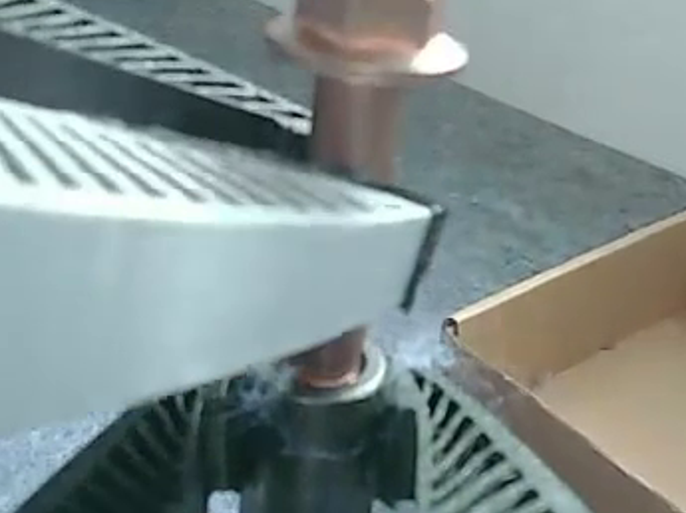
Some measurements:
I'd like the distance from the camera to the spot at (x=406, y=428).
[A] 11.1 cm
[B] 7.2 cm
[A] 11.1 cm
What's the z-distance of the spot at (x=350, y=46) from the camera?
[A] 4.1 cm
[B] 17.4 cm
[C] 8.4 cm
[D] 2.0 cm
[C] 8.4 cm
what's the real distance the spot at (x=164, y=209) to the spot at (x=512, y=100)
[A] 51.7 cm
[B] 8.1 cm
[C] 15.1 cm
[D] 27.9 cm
[A] 51.7 cm
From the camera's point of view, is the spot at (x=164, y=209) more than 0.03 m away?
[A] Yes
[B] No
[A] Yes
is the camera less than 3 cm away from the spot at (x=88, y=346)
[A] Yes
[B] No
[B] No
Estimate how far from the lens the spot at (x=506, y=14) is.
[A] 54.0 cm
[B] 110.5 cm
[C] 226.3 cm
[A] 54.0 cm
